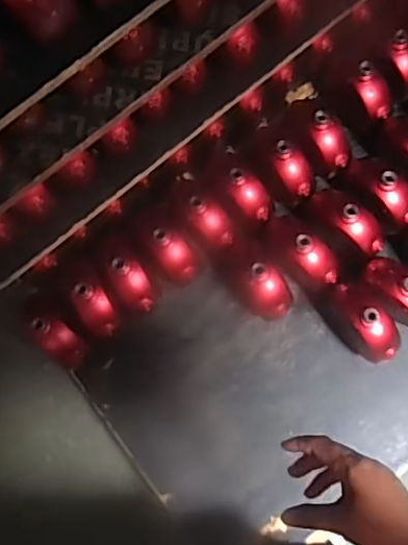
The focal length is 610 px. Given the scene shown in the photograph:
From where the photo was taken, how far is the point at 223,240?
39.08 inches

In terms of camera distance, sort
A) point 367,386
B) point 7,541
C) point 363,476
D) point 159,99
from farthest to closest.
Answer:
point 7,541
point 367,386
point 159,99
point 363,476

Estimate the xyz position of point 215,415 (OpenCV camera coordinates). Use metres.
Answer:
(0.021, 0.244, 1.062)

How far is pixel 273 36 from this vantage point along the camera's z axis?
0.89m

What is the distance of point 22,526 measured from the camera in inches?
46.95

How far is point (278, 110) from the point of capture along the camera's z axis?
3.677 ft

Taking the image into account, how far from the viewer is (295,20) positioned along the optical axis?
880 millimetres

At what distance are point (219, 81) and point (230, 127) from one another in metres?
0.26

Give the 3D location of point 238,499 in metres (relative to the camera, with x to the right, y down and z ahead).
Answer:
(0.059, 0.375, 1.027)

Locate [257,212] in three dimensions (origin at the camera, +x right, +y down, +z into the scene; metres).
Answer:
(0.087, -0.099, 0.987)

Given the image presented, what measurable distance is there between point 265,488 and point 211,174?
21.38 inches

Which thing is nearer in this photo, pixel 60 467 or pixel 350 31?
pixel 350 31

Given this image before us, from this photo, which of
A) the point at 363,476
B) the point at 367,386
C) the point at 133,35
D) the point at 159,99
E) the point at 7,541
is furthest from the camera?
the point at 7,541

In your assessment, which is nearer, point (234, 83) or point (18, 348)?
point (234, 83)

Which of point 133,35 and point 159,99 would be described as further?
point 159,99

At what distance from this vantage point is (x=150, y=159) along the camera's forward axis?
93.0 centimetres

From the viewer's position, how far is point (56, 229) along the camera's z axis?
2.988 ft

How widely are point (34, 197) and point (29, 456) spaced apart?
599 millimetres

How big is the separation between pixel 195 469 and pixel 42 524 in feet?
1.15

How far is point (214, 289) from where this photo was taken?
106.3 cm

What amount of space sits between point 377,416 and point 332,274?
0.26 m

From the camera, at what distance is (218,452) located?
3.451 feet

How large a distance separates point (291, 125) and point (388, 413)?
0.54m
